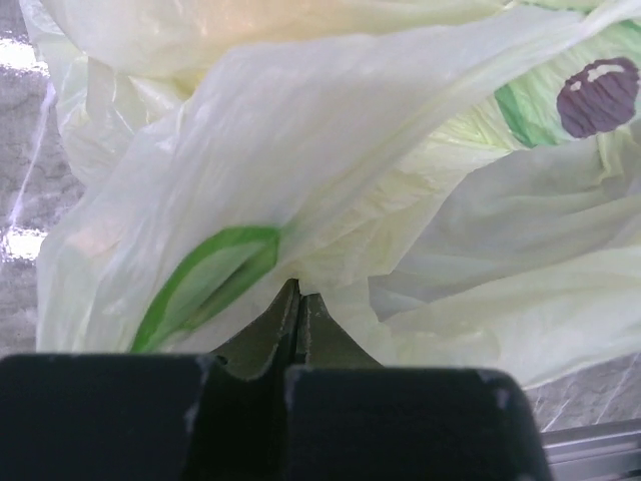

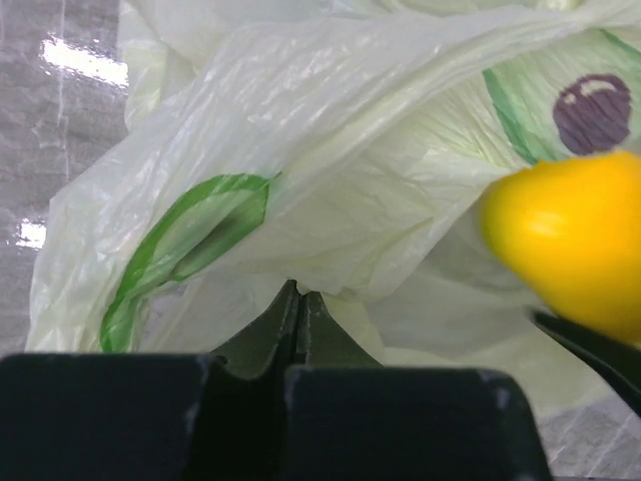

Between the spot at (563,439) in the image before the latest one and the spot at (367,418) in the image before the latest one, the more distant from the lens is the spot at (563,439) in the image before the latest one.
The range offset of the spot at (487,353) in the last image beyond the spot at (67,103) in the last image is 0.069m.
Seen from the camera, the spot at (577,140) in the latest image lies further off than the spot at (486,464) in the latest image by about 0.072m.
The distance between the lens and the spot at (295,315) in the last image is 0.110m.
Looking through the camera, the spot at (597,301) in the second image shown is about 0.129m away.
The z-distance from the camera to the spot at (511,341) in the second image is 0.248m.
